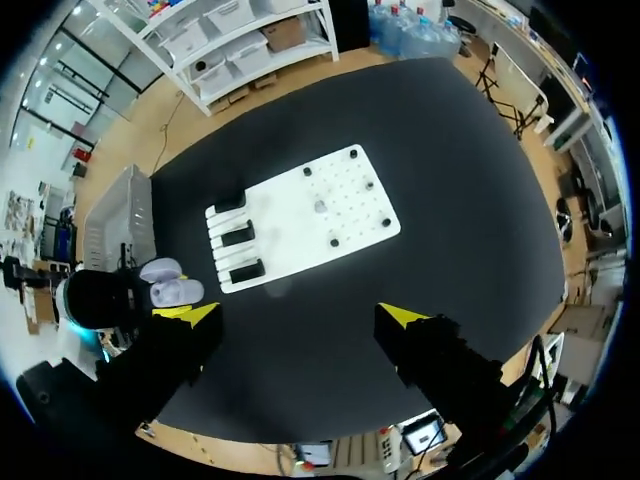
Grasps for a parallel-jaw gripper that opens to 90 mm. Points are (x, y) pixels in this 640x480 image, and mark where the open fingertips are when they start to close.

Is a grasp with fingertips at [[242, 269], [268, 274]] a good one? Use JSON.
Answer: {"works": false, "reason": "too_narrow"}

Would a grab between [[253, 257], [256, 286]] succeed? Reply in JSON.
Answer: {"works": true}

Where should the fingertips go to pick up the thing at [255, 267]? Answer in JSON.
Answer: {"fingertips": [[250, 259], [258, 285]]}

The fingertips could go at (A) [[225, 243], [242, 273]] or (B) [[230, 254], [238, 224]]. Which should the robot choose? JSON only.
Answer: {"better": "B", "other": "finger_hits_object"}

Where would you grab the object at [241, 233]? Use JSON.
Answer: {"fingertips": [[240, 224], [246, 249]]}

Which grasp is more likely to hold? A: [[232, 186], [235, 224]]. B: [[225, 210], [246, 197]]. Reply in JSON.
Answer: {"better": "A", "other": "too_narrow"}

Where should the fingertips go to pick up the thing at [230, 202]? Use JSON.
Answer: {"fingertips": [[232, 186], [238, 223]]}

